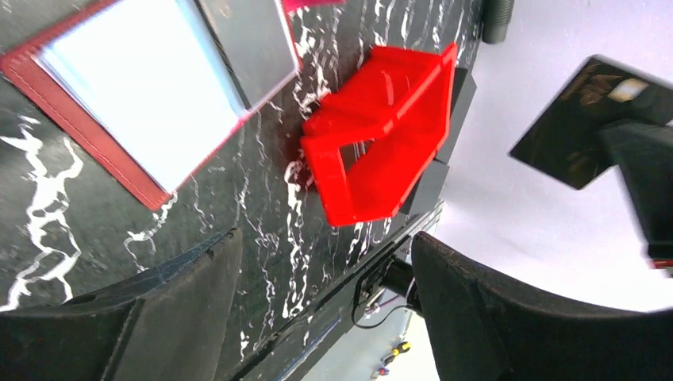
Assuming grippers parked at each side edge of the image and the closer one picks things up, will the right gripper pick up the card holder near (21,69)? Answer in JSON. -> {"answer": "no"}
From the camera's view, which side of the gripper is the dark credit card near (610,93) not on, right or left? Answer in JSON. -> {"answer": "left"}
If the card holder near (21,69) were pushed to the right in the image, would it end up nearer the photo's centre? Answer in JSON. -> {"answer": "yes"}
